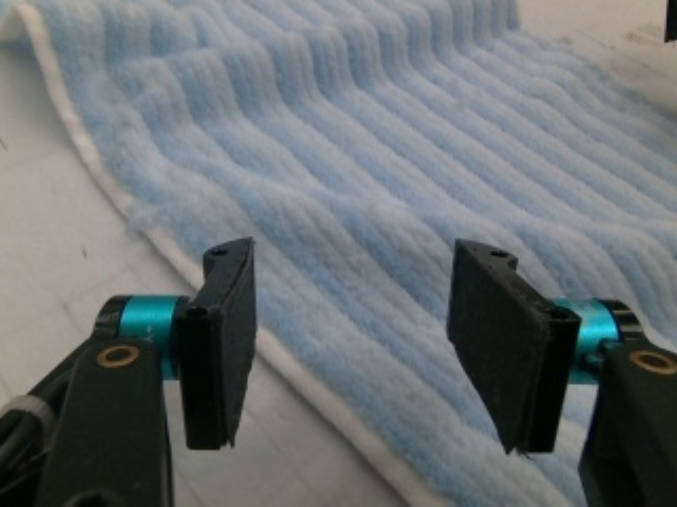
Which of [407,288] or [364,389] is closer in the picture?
[364,389]

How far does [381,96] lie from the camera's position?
0.213 meters

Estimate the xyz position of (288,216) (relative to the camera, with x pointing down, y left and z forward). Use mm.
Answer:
(-12, 17, 155)

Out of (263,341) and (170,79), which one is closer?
(263,341)

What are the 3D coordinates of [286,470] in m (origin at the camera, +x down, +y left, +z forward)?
(0.050, 0.012, 0.105)

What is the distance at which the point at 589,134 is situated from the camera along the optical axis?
22.9 cm

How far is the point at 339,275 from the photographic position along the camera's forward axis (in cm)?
14.4

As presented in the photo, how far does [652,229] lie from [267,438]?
152 millimetres

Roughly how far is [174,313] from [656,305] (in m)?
0.159

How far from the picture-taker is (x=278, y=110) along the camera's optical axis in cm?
18.9

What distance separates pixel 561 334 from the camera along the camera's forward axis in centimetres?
6.9

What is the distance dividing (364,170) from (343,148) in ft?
0.044

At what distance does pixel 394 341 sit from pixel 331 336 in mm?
19

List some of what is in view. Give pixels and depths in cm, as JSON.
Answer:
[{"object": "white hem", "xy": [174, 252], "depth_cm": 13.5}]

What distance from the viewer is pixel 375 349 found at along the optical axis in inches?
5.14

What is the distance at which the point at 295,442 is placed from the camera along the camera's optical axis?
0.110 m

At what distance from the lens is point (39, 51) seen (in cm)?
15.9

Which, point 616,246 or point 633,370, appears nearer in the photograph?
point 633,370
